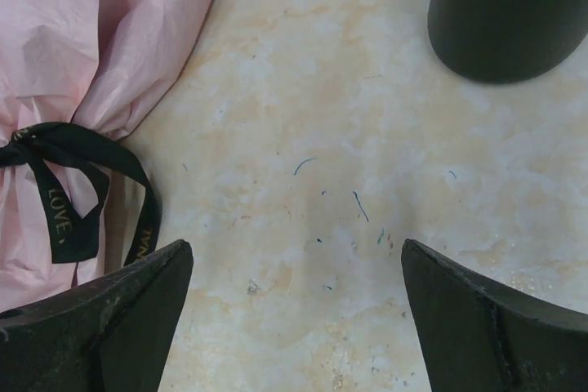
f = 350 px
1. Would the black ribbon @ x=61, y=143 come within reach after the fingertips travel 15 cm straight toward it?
no
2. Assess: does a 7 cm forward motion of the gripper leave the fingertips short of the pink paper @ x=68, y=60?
yes
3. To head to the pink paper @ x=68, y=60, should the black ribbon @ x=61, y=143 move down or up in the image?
up
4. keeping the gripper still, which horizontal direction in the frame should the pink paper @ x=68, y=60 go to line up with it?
right
